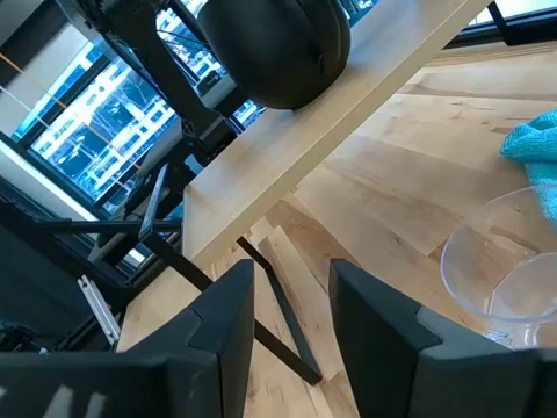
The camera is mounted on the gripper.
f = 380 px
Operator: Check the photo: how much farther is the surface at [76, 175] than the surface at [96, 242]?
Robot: Roughly 7.3 ft farther from the camera.
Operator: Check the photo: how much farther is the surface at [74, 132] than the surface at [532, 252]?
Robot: Roughly 9.8 ft farther from the camera.
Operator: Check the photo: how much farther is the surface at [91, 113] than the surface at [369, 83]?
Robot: Roughly 9.8 ft farther from the camera.
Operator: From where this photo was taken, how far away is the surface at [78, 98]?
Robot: 10.4 ft or so.
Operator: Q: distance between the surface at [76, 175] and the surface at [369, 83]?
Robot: About 12.0 ft apart.
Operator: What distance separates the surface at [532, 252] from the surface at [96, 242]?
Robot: My estimate is 3.7 ft.
